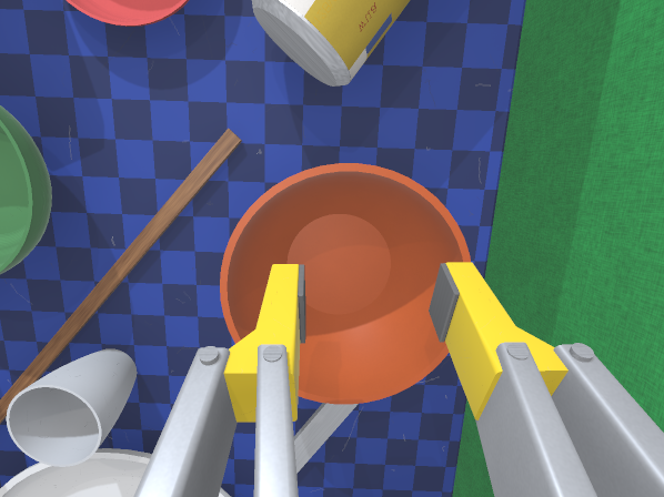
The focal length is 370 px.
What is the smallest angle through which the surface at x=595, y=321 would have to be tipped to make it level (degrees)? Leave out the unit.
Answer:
90
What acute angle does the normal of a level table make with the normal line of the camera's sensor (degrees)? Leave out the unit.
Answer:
11
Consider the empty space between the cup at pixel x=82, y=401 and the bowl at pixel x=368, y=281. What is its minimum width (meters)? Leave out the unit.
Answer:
0.077
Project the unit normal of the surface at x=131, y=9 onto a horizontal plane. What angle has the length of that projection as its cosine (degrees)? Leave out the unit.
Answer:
90
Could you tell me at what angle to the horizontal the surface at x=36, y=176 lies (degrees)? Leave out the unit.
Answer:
85
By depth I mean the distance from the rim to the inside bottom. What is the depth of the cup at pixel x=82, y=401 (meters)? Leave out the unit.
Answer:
0.049
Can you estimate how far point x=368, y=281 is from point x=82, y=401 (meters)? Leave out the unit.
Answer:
0.153
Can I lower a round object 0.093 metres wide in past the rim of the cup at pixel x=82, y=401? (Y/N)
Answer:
N
